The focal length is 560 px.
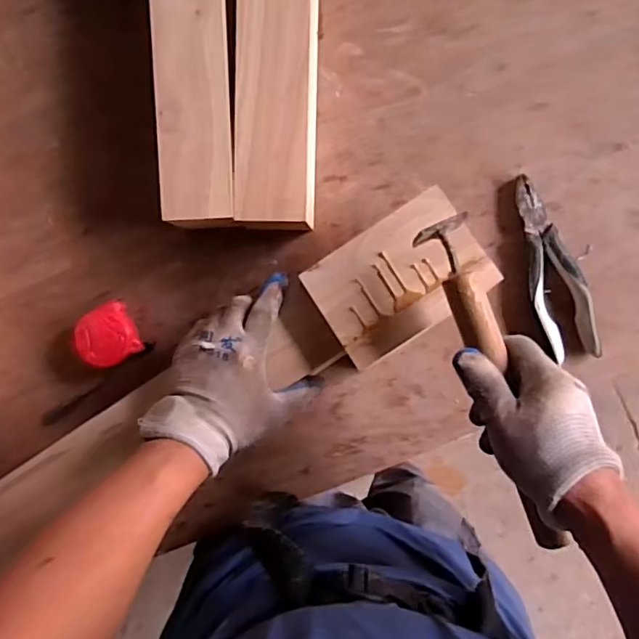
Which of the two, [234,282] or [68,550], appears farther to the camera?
[234,282]

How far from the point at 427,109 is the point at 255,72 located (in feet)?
0.622

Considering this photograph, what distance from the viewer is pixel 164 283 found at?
62.7 cm

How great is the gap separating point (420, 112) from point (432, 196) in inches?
5.62

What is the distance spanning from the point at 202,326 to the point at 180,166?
6.16 inches

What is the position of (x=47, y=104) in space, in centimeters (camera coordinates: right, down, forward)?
(-30.9, -24.5, 63.7)

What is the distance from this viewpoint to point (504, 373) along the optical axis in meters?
0.446

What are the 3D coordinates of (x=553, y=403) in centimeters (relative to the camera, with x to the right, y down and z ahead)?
(16.6, 6.0, 39.8)

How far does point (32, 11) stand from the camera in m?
0.627

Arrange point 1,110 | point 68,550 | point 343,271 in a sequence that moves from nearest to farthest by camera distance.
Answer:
point 68,550
point 343,271
point 1,110

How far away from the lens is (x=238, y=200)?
21.38 inches

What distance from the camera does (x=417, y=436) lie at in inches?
24.46

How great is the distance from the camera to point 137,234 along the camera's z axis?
625 millimetres

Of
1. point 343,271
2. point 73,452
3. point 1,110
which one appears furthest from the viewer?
point 1,110

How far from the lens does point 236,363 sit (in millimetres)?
498

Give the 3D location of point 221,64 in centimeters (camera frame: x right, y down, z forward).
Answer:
(-9.4, -24.5, 54.0)

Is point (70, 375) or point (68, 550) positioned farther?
point (70, 375)

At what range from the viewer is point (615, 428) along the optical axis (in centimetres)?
142.2

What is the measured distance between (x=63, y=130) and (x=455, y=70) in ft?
1.448

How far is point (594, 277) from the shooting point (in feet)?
1.955

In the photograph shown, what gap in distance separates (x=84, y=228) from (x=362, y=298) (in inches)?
13.32

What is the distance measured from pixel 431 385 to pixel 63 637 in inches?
16.13
